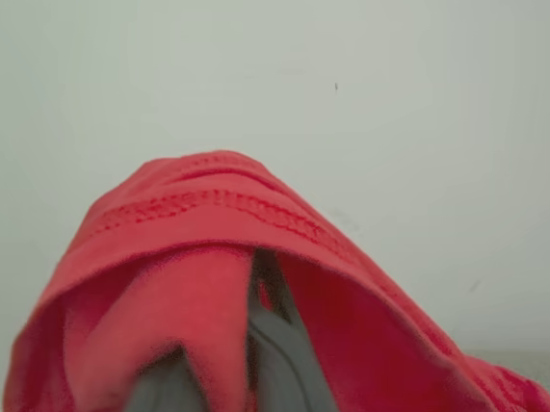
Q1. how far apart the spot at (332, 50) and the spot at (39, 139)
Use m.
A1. 0.390

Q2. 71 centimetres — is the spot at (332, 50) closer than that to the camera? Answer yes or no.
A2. Yes.

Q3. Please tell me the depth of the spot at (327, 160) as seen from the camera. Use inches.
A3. 22.0

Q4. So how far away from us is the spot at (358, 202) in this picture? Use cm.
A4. 56.8

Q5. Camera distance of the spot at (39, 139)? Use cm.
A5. 60.0

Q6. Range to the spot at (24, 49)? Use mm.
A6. 568

